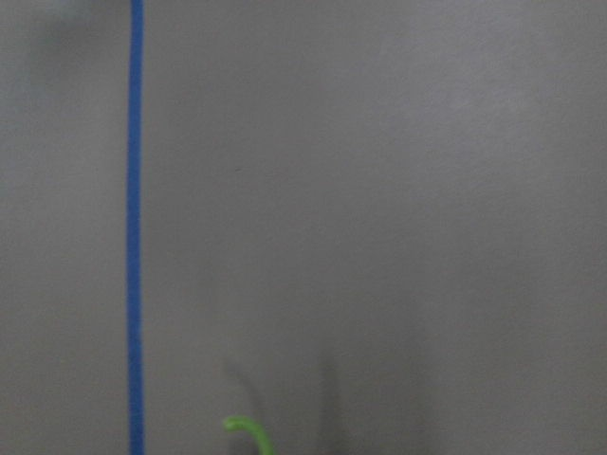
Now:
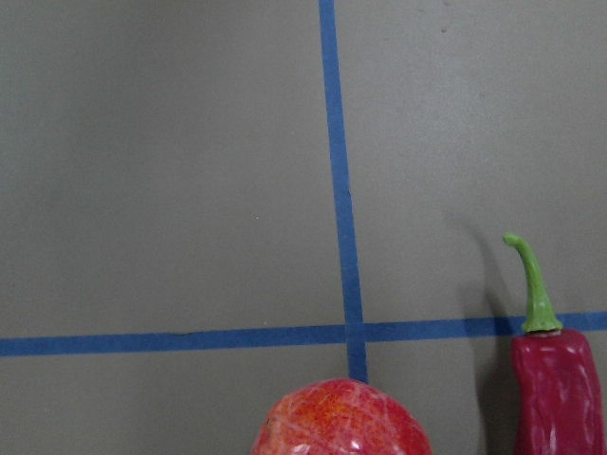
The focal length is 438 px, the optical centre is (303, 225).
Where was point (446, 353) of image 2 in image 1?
out of view
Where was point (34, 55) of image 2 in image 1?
out of view
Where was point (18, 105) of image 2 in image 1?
out of view
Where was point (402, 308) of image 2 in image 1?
out of view
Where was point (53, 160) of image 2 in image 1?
out of view
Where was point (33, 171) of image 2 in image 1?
out of view
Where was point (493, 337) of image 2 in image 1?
out of view
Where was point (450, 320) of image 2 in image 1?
out of view
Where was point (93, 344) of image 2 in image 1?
out of view
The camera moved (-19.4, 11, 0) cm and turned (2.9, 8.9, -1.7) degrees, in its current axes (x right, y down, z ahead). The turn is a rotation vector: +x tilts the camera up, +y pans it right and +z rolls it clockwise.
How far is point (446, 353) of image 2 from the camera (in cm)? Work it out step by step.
In image 1: out of view, so can't triangulate
Depth by eye ≈ 22.6 cm
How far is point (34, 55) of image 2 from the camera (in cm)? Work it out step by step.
In image 1: out of view, so can't triangulate
Depth by eye ≈ 28.0 cm
